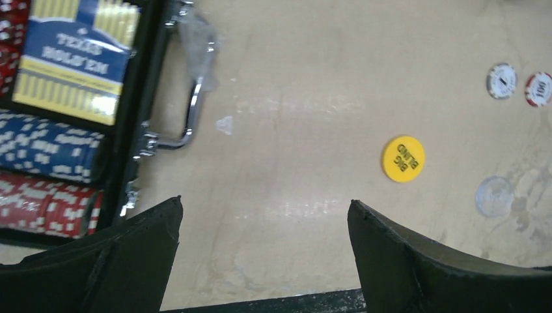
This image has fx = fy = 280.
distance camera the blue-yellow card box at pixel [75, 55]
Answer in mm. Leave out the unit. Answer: 200
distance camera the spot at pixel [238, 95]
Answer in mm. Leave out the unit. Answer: 257
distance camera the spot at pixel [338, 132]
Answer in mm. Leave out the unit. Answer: 283
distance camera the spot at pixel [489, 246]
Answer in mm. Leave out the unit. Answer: 347
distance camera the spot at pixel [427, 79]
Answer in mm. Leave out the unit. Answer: 297
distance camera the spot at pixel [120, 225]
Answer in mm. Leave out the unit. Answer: 102
